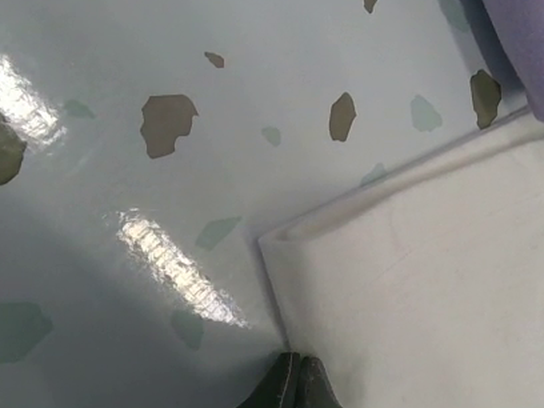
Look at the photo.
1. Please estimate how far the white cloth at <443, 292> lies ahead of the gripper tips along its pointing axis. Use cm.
3 cm
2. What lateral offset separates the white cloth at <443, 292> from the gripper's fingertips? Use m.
right: 0.05 m
